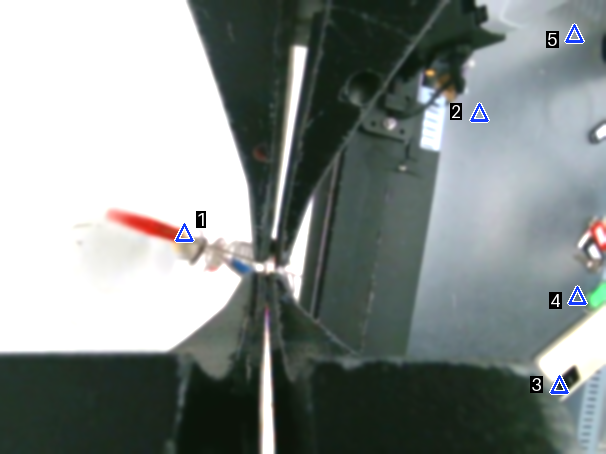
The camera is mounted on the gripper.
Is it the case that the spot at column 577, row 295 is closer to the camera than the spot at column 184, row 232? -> nope
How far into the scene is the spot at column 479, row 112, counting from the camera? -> 54.7 centimeters
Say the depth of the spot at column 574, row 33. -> 60.1 centimeters
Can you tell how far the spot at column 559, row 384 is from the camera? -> 61.2 centimeters
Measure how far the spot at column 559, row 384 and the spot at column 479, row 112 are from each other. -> 40.5 centimeters
